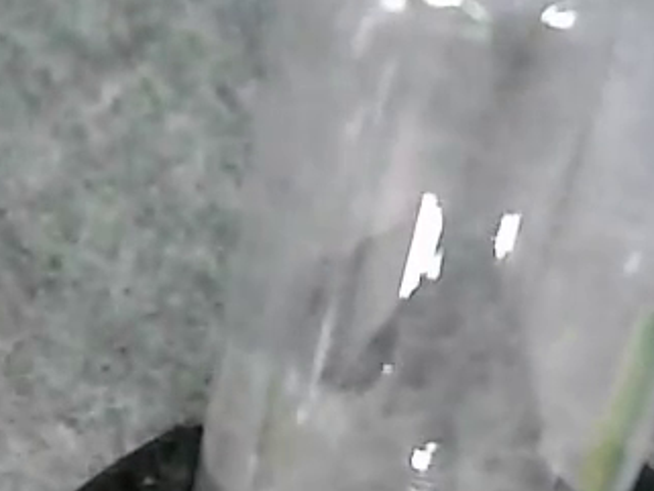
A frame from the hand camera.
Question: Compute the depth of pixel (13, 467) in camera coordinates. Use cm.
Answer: 11.7 cm

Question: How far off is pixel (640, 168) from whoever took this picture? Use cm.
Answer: 9.3 cm

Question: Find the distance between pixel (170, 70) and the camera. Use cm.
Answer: 10.0 cm

